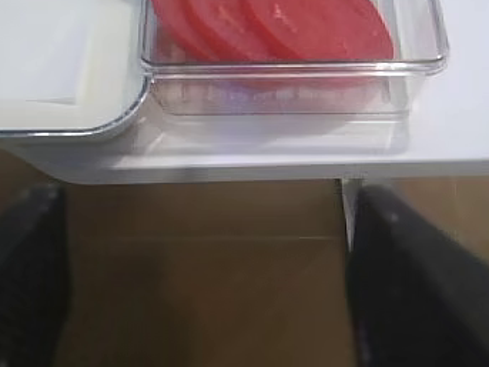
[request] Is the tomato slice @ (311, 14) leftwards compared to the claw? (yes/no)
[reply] no
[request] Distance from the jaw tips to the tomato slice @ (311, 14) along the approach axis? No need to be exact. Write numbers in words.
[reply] twenty-one centimetres
